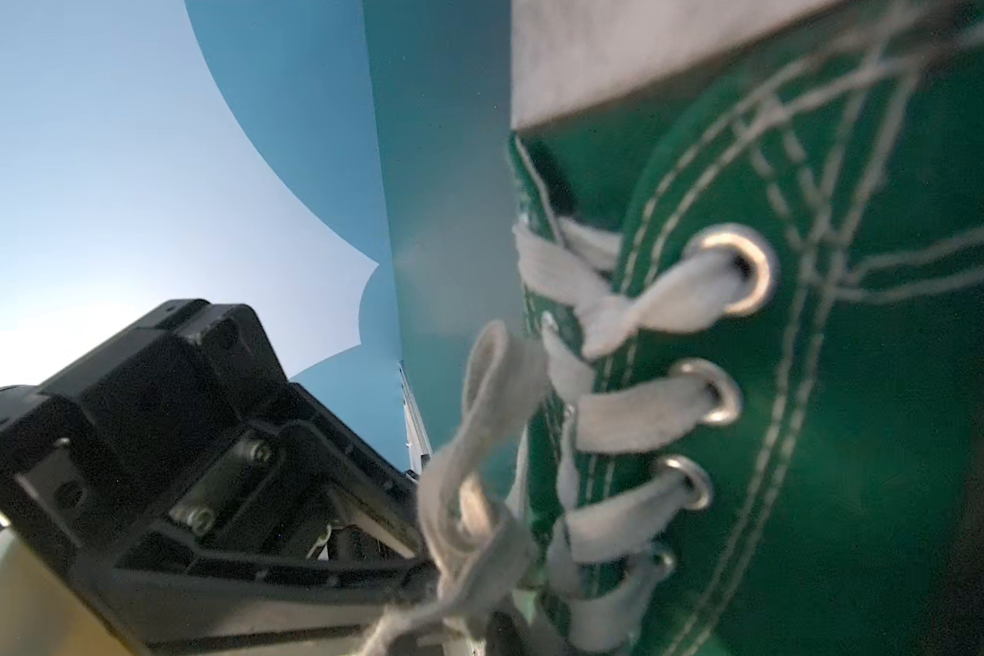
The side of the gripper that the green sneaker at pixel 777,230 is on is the right.
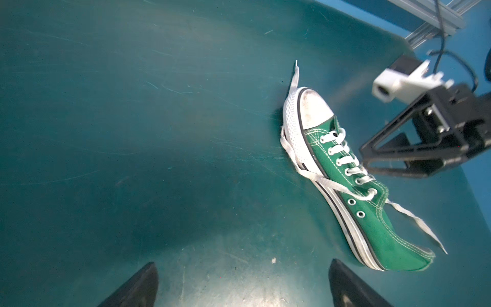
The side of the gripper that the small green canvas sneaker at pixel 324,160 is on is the right.
